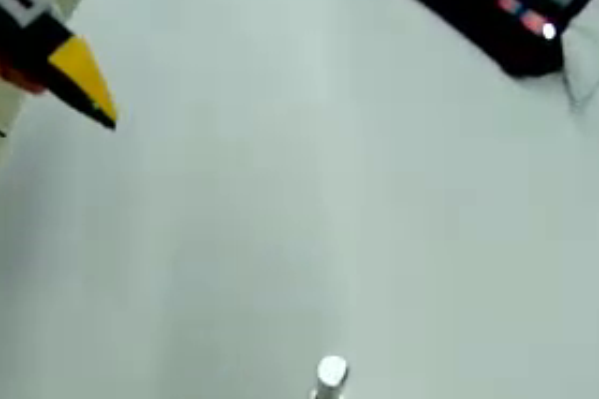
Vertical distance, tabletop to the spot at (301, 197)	0 centimetres
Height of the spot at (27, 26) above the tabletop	14 centimetres
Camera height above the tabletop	22 centimetres
